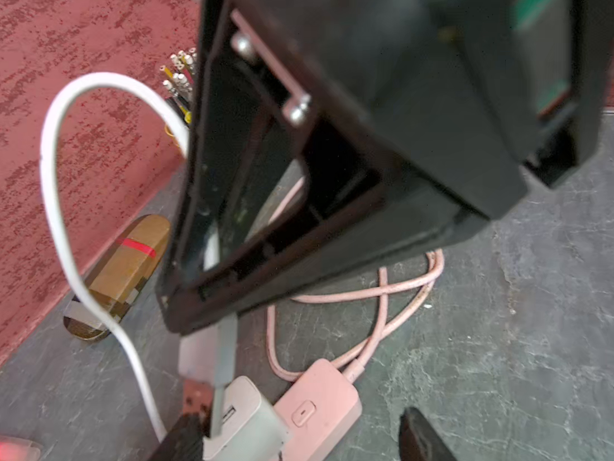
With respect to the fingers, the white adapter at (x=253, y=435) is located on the left.
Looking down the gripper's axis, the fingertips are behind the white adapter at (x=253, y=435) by 3 inches.
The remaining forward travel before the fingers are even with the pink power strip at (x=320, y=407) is 5 inches.
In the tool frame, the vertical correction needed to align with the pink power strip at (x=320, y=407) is 6 inches down.
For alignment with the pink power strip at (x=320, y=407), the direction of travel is right.
